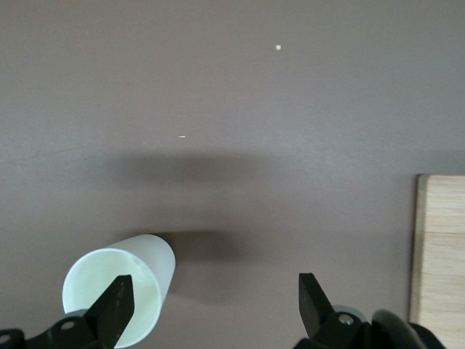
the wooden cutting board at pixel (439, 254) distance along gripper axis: 85 mm
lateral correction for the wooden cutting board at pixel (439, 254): Right
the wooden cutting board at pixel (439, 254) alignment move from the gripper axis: 198 mm right, 22 mm down
